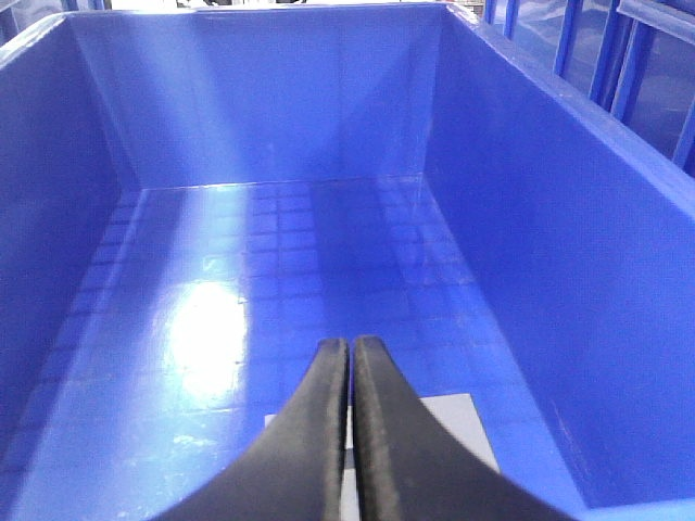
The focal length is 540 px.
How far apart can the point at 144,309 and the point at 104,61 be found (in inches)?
8.94

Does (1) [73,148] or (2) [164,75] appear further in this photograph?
(2) [164,75]

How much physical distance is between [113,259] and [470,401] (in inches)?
12.16

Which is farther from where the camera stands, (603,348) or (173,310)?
(173,310)

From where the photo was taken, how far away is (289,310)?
39.8cm

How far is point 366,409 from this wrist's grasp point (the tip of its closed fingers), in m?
0.032

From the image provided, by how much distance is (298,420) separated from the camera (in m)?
0.083

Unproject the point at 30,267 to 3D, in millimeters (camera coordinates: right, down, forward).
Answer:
(-208, 15, 358)

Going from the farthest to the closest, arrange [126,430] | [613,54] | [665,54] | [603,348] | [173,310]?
[613,54] → [665,54] → [173,310] → [126,430] → [603,348]

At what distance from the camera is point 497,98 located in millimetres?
364

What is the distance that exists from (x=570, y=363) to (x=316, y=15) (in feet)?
1.146

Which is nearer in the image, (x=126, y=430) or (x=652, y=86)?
(x=126, y=430)

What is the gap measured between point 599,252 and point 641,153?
0.048 meters

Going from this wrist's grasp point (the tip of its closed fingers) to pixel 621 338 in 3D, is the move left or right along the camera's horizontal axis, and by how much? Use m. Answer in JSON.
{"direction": "right", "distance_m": 0.121}

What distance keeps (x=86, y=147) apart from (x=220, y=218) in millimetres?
127

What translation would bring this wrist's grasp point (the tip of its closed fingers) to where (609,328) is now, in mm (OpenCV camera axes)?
(120, 8, 129)

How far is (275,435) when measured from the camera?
0.259 feet

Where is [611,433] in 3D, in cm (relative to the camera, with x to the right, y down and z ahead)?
(12.2, 8.7, 25.2)

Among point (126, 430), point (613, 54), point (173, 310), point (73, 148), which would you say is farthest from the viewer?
point (613, 54)

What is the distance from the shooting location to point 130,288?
16.66 inches

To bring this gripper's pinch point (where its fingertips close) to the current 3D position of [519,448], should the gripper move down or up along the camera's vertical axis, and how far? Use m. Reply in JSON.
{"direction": "down", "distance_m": 0.083}

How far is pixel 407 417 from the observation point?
3.29 inches

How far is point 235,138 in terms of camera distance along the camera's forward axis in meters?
0.525

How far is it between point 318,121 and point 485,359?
0.283 metres

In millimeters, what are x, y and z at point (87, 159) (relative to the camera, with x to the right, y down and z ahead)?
(-222, -73, 464)

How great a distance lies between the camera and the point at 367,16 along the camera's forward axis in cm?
47.4

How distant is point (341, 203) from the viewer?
52.2 cm
